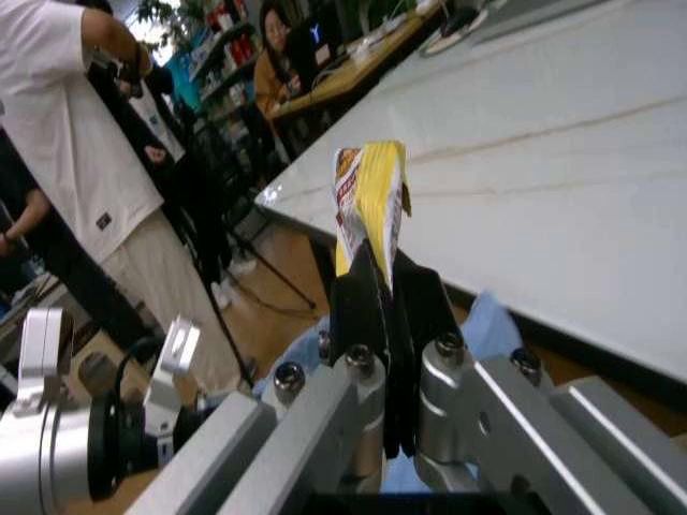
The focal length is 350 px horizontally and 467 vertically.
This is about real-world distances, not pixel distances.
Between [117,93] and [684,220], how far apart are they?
144.2cm

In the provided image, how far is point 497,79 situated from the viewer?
602 millimetres

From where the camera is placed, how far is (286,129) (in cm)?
224.4

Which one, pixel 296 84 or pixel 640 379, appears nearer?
pixel 640 379

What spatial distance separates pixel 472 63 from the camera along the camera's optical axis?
2.378 feet

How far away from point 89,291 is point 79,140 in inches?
42.74

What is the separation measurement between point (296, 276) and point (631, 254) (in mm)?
1988

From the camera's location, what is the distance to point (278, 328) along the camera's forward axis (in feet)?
6.11

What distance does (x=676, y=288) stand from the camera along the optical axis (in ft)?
0.72

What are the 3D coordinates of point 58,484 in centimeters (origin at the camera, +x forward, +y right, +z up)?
(27.9, -23.1, -14.1)

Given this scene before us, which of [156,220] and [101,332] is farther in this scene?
[101,332]

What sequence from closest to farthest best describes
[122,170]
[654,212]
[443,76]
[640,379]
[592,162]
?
[640,379]
[654,212]
[592,162]
[443,76]
[122,170]

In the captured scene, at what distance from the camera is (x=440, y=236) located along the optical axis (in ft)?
1.27

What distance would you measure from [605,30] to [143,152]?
1.36 m

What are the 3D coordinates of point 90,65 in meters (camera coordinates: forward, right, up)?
(1.123, -0.819, 0.463)

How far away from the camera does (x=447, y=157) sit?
50.8cm

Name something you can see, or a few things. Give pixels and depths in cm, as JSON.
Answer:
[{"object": "wrapper", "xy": [370, 204], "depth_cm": 13.7}]

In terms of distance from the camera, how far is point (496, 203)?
1.229ft
